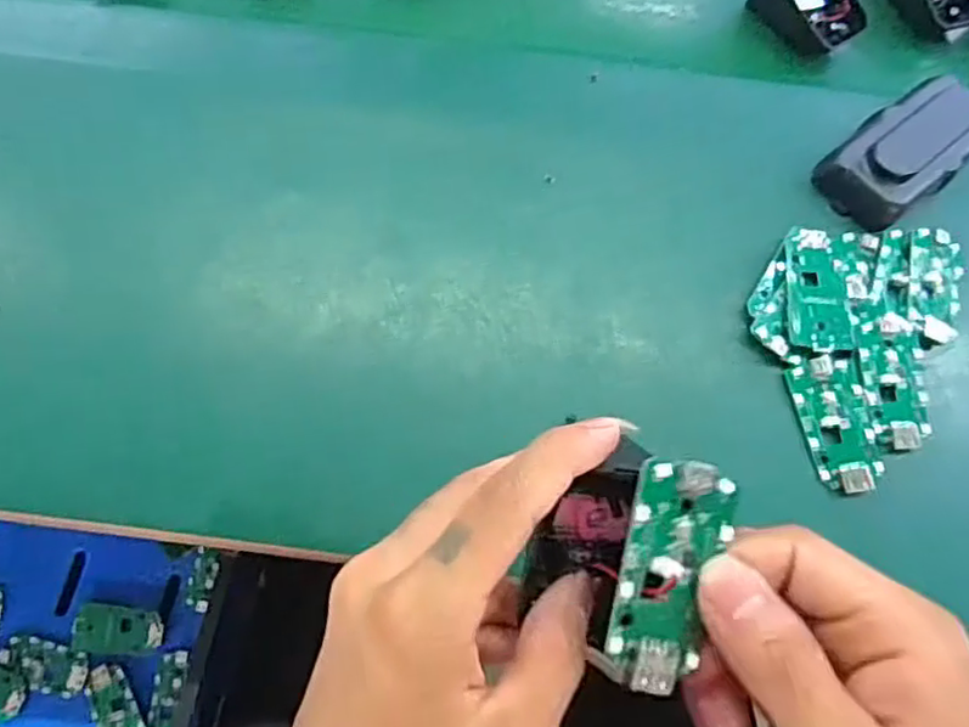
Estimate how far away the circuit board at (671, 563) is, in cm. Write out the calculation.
Edge pixels: (697, 461), (647, 695)
True size ≈ 6.9 cm
Size in pixels = √((697 - 647)² + (695 - 461)²) = 239 px
Focal length ≈ 750 px
Distance from the camera = focal length · true size / size in pixels = 750 · 6.9 / 239 = 21.7 cm
